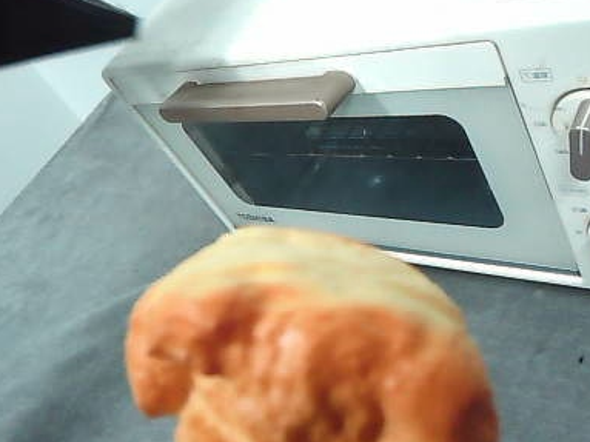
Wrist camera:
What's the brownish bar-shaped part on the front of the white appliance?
The door handle
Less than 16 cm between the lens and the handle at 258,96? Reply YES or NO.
NO
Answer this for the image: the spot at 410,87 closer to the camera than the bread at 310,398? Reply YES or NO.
NO
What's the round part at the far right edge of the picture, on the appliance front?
It's a control knob.
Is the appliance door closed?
Yes, it's closed
